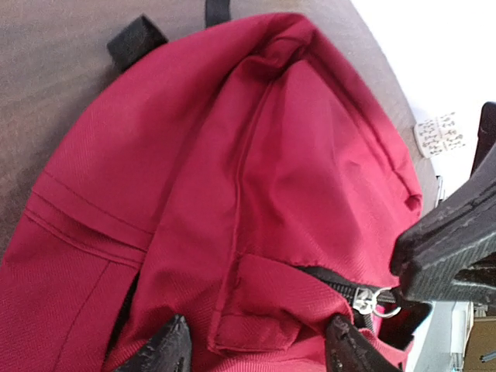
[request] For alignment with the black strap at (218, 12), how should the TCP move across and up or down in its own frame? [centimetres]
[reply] Left by 3.7 cm, up by 15.9 cm.
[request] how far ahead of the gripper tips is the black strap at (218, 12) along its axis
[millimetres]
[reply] 194 mm.
